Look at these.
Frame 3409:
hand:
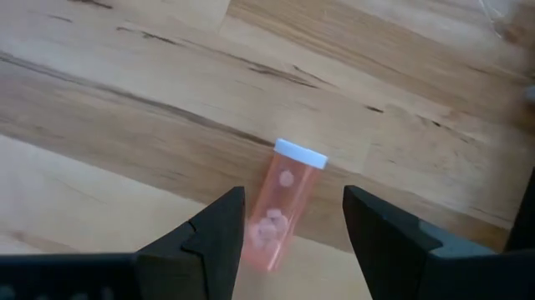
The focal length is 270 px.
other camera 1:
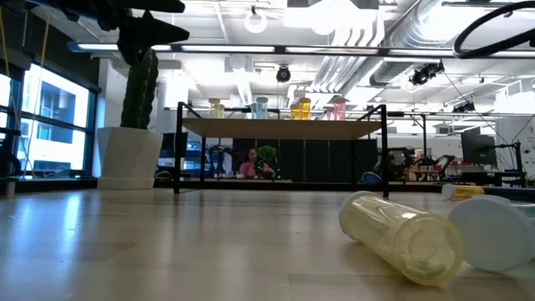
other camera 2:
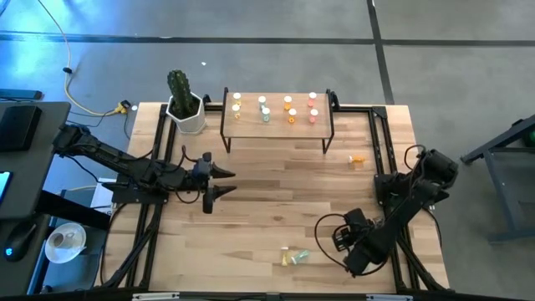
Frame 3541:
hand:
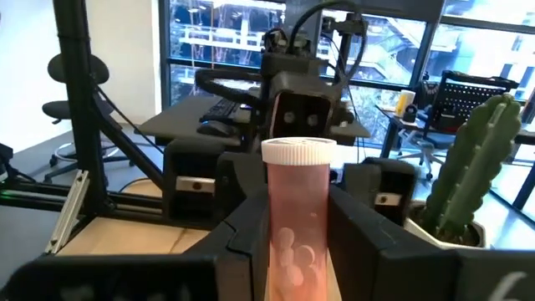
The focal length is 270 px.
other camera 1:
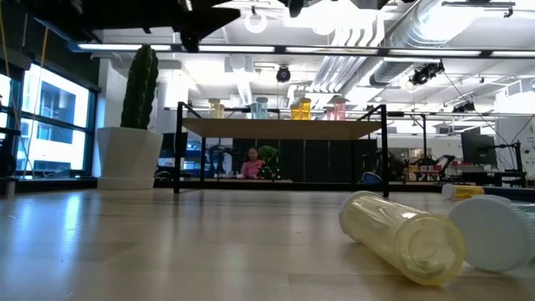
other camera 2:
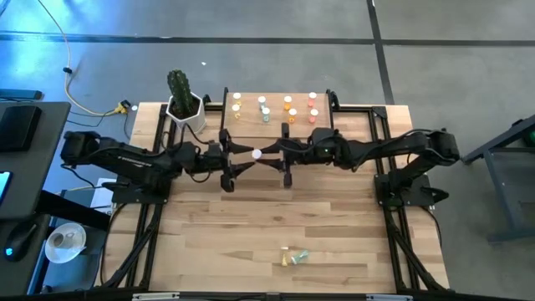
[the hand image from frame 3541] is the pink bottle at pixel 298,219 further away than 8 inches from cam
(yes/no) no
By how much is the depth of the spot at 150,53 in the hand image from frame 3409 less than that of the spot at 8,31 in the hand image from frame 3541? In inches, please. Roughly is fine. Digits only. 80
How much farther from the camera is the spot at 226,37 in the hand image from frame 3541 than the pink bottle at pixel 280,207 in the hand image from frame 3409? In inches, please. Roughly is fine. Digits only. 125
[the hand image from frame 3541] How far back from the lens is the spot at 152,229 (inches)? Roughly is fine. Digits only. 22
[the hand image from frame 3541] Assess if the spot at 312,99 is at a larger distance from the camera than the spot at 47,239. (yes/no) no
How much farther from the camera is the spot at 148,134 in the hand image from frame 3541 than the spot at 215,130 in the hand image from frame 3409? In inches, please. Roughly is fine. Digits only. 28
